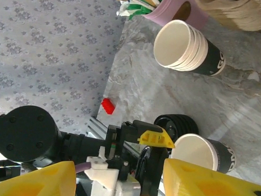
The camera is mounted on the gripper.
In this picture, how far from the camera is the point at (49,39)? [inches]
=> 28.0 inches
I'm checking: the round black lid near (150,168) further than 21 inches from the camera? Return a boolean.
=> false
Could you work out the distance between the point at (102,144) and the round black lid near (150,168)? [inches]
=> 2.7 inches
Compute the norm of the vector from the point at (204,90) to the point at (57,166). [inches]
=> 18.5 inches
